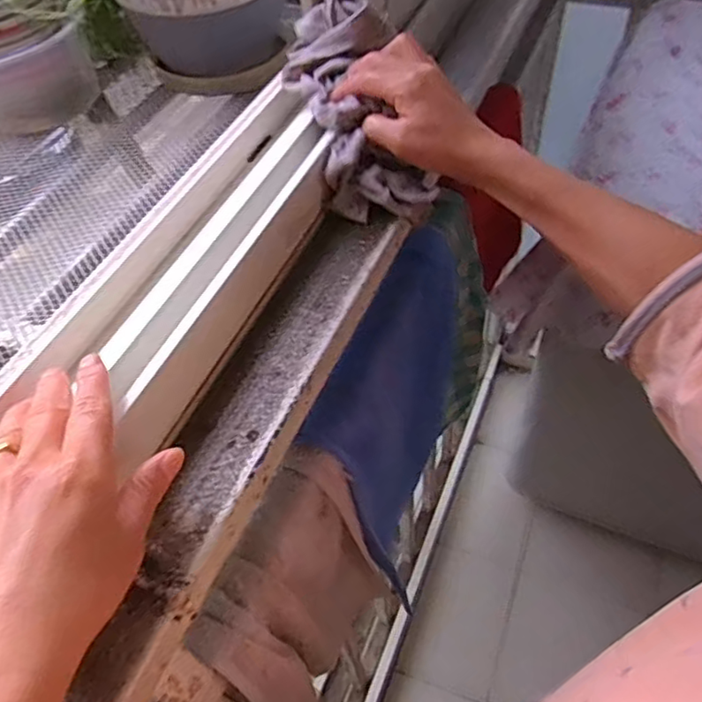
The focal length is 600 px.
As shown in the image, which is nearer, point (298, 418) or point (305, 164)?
point (298, 418)

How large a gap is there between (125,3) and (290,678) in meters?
0.604

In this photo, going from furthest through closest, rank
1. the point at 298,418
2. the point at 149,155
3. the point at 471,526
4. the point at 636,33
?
the point at 471,526, the point at 636,33, the point at 149,155, the point at 298,418

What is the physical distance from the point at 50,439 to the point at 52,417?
0.020m

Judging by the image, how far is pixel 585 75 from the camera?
4.096ft

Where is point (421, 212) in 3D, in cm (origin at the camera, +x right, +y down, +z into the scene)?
(5.3, -10.2, 45.4)

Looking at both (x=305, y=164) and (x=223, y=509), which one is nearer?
(x=223, y=509)

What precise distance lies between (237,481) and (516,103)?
2.200 feet

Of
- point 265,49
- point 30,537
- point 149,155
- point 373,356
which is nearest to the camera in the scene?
point 30,537

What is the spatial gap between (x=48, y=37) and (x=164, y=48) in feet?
0.369

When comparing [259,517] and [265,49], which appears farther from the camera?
[265,49]

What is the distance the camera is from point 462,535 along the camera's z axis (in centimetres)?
139.7

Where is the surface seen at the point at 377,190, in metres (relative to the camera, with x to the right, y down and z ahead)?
(0.019, -0.114, 0.439)

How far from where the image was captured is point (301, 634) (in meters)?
0.465

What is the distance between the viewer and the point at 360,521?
541 millimetres

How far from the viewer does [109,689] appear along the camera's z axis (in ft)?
0.867

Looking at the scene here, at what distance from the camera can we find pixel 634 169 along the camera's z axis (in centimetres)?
80.6

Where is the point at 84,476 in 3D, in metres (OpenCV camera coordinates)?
(-0.107, 0.051, 0.246)

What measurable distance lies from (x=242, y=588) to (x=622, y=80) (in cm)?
87.8

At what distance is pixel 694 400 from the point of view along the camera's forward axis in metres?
0.338

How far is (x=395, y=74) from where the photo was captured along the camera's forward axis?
428 mm

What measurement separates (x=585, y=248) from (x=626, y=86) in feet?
2.005

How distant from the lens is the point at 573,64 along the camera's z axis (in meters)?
1.270
